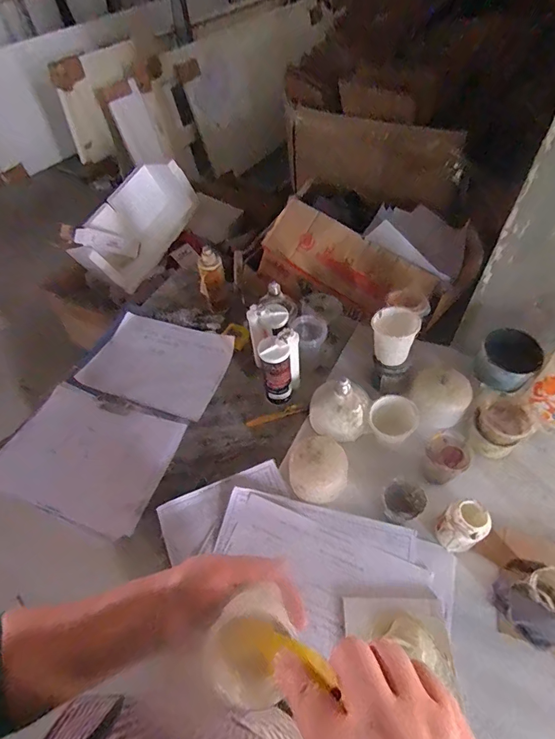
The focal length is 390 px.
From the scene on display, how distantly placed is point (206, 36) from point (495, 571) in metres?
2.35

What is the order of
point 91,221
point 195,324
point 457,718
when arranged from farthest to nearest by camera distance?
point 91,221, point 195,324, point 457,718

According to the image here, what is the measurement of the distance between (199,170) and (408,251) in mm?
1789

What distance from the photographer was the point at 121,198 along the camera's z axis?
1.37 m

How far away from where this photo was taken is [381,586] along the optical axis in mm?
555

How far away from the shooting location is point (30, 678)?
0.31 meters

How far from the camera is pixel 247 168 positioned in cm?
213.4

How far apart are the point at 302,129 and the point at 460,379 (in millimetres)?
1069

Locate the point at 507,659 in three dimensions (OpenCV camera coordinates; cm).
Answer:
(29.7, 37.4, 50.4)

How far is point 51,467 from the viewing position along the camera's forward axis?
71.5 centimetres

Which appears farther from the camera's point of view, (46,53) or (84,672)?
(46,53)

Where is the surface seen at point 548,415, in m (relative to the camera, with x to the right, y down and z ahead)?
(0.448, 0.076, 0.646)

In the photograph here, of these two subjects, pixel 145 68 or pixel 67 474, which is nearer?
pixel 67 474

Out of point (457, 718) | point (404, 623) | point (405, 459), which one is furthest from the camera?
point (405, 459)

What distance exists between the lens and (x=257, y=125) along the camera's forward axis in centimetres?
202.1

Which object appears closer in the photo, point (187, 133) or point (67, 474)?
point (67, 474)

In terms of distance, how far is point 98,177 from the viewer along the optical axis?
231.7 cm

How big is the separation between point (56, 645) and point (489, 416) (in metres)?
0.62

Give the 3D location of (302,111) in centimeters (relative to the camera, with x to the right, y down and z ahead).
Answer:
(8.2, -84.4, 127.7)

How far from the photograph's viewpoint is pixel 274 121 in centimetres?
202.4

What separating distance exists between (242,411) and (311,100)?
1.08 metres

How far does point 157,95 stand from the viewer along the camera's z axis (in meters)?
1.75

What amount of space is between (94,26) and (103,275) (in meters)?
1.13
